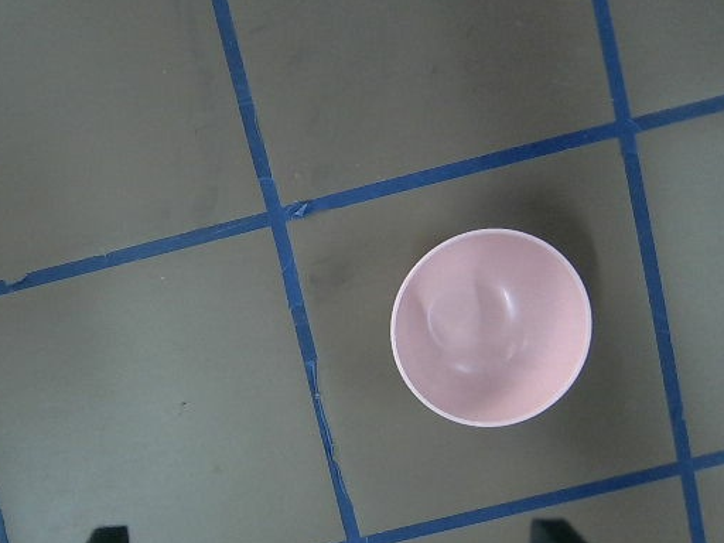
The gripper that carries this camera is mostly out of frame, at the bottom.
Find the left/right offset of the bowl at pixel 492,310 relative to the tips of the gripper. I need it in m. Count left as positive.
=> -0.13
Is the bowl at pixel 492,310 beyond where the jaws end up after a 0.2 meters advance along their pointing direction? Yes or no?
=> yes
